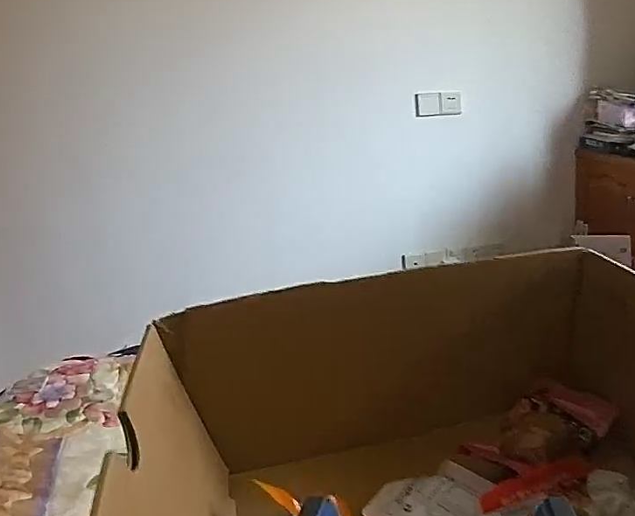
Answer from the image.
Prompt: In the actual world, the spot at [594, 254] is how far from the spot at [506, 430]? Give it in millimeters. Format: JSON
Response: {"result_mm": 134}

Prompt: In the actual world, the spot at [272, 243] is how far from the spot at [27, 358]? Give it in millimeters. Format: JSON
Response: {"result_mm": 1019}

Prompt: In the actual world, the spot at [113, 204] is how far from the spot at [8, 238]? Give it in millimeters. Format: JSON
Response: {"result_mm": 414}

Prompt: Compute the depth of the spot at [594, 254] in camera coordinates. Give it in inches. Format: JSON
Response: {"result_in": 12.8}

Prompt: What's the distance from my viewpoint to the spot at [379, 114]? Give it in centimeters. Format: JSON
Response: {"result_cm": 176.9}

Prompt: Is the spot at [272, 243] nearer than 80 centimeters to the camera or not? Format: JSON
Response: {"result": false}

